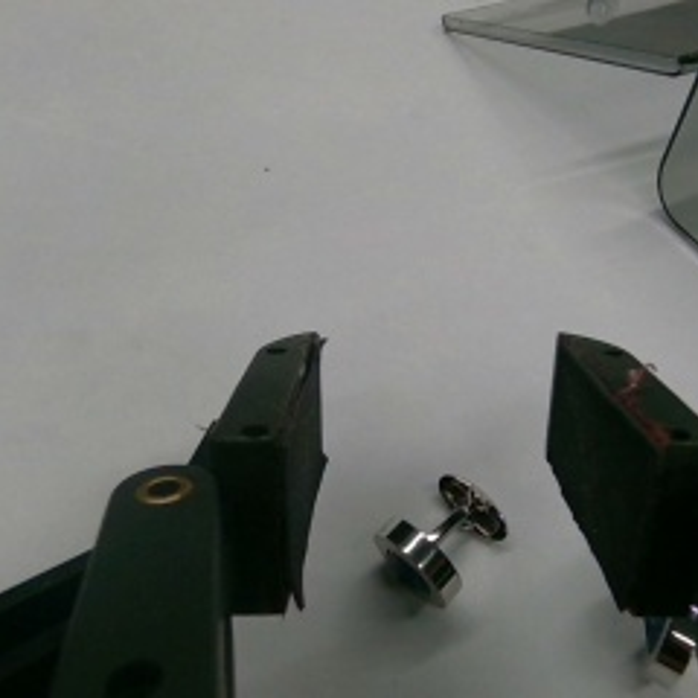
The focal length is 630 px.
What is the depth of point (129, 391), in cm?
14.7
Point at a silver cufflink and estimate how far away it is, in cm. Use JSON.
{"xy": [417, 562], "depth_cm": 10.9}
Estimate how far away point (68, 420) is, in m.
0.142
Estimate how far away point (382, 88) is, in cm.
23.2
